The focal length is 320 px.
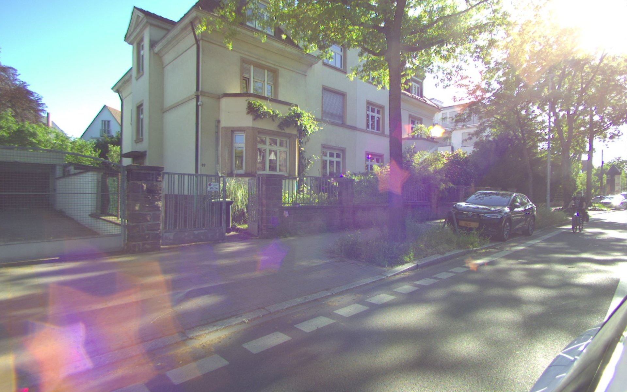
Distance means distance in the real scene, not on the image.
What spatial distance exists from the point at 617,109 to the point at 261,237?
122 feet

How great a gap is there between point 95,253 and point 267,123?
8.63 metres

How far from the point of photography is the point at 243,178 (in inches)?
526

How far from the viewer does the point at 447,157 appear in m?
24.3

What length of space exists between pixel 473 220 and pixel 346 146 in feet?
31.7

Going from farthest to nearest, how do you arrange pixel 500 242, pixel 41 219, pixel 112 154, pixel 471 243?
pixel 112 154 → pixel 41 219 → pixel 500 242 → pixel 471 243

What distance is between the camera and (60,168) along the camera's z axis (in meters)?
17.9

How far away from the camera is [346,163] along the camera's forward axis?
19.3 meters

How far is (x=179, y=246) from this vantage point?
25.0ft

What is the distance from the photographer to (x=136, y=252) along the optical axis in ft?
22.5

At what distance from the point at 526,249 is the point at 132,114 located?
18.9 m

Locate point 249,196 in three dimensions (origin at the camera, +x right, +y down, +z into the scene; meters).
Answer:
(-1.90, 0.13, 10.30)

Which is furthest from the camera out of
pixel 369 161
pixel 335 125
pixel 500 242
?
pixel 369 161

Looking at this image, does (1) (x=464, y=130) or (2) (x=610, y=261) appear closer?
(2) (x=610, y=261)

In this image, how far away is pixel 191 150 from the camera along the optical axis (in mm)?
13727

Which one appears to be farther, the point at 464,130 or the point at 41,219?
the point at 464,130

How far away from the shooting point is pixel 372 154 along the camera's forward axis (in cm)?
2131

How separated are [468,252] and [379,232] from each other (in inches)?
92.2

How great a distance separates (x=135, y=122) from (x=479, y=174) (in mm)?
25990

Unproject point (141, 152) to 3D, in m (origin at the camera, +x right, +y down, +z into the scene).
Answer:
(-8.17, -1.85, 15.82)

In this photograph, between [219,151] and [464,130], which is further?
[464,130]

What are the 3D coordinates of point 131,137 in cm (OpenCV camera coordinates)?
(-976, -289, 1784)

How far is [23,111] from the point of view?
36.3 m
